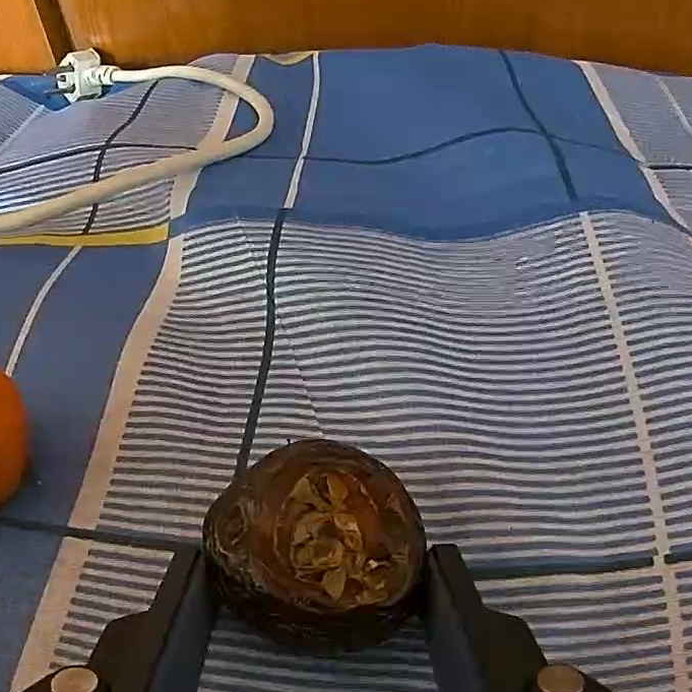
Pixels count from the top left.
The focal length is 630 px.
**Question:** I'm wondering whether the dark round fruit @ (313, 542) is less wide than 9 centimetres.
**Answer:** yes

